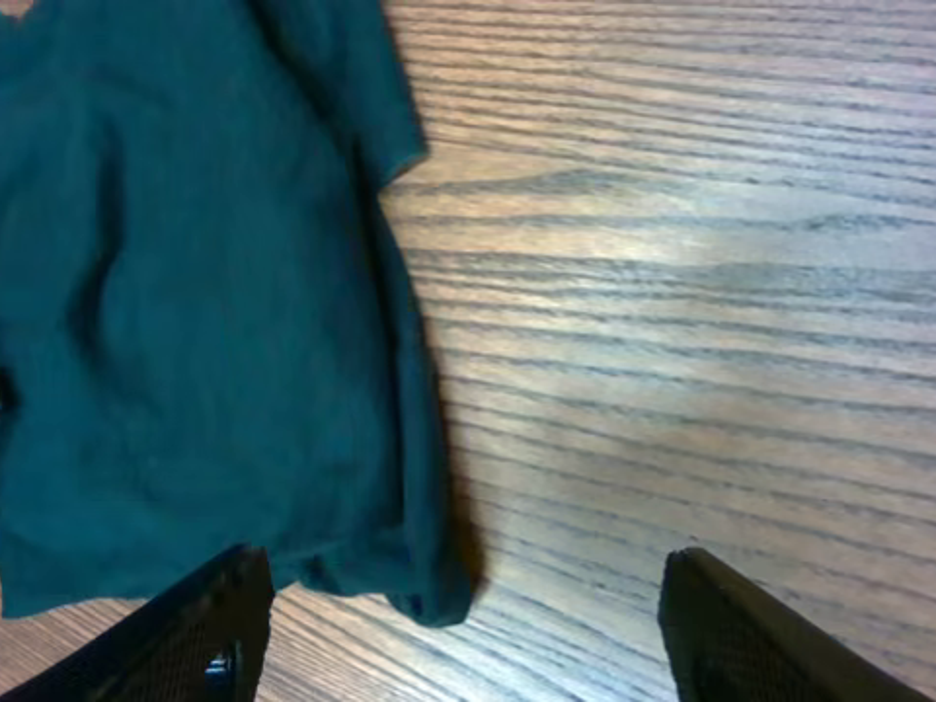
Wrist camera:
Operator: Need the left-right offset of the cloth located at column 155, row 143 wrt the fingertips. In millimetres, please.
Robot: 108 millimetres left
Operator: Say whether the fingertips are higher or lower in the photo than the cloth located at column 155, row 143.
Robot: lower
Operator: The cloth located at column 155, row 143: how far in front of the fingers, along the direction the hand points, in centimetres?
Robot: 15.5 centimetres
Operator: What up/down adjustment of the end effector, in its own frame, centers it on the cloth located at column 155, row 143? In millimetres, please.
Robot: 45 millimetres up
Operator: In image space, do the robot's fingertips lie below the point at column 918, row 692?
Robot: no
